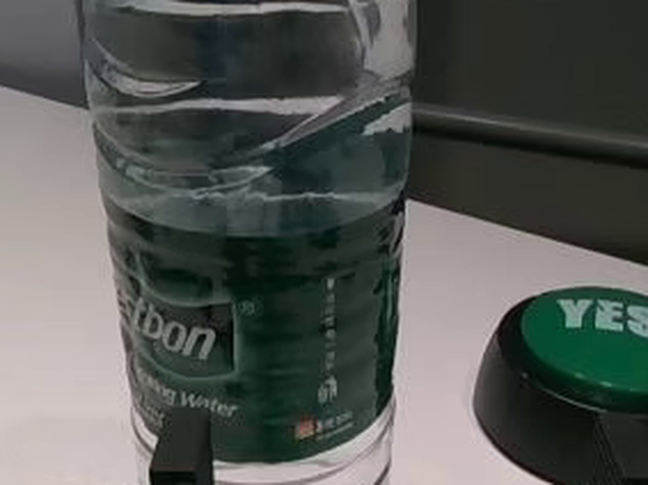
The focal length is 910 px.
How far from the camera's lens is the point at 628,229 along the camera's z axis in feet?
2.883

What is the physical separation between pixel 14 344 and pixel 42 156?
0.637ft

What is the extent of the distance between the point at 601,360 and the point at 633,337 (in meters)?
0.016

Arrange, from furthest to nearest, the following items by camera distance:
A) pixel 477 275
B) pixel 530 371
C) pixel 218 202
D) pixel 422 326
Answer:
pixel 477 275, pixel 422 326, pixel 530 371, pixel 218 202

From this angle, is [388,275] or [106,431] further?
[106,431]

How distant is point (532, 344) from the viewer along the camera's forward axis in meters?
0.291

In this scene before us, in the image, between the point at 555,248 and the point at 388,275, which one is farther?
the point at 555,248

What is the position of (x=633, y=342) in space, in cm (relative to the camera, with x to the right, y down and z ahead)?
(9.9, 3.2, 28.6)

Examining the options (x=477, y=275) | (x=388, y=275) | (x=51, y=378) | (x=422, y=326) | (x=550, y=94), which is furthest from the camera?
(x=550, y=94)

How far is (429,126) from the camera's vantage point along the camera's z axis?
2.452 feet

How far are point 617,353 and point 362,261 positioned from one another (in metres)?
0.146

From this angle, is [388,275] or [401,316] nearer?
[388,275]

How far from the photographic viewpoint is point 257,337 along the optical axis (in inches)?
6.60

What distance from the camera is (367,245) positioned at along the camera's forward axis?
168 millimetres

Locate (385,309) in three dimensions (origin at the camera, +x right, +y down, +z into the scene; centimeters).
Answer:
(1.3, 1.4, 18.5)

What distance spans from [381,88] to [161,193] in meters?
0.041

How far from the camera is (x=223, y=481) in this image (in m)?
0.187

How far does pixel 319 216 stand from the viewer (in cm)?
15.8

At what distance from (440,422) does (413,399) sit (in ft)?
0.052

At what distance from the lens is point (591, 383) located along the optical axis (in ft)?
0.900

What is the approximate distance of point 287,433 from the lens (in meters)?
0.181

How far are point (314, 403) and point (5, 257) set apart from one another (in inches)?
10.75

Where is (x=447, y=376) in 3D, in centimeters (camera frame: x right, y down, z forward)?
(4.6, 5.0, 33.5)
